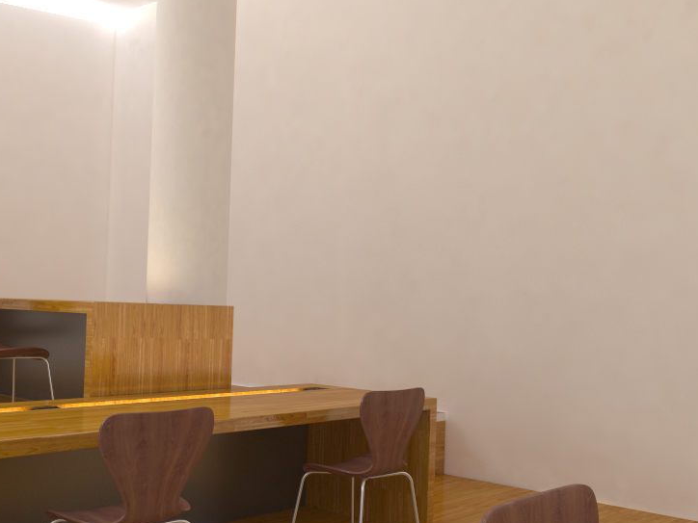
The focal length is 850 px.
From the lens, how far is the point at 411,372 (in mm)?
5437

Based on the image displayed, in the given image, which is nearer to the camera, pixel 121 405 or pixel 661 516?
pixel 121 405

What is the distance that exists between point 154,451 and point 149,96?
559 centimetres

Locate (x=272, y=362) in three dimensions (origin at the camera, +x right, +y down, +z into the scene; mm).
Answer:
(-563, 743, 6232)

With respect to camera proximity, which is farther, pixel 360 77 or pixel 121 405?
pixel 360 77

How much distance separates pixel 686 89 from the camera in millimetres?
4471

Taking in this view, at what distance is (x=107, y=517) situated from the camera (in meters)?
2.38

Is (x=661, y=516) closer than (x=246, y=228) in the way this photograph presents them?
Yes

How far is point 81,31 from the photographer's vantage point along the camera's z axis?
749 cm

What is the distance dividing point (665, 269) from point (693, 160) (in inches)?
22.1

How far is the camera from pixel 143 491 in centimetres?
227

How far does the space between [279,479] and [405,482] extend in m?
0.64

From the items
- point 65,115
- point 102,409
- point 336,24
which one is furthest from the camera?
point 65,115

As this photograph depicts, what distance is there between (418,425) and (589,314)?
1408 mm

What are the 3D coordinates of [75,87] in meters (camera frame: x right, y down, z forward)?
(-2.40, -1.53, 7.43)

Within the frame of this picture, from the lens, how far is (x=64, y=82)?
289 inches

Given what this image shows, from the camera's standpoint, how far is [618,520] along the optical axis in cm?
422

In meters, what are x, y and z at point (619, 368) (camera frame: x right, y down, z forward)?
(1.42, 0.57, 4.59)

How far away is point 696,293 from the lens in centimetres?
437

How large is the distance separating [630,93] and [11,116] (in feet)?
16.0

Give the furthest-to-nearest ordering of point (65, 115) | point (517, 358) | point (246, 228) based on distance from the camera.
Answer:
point (65, 115)
point (246, 228)
point (517, 358)

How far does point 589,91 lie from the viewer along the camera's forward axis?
480 cm

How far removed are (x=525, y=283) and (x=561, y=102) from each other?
1.03 metres
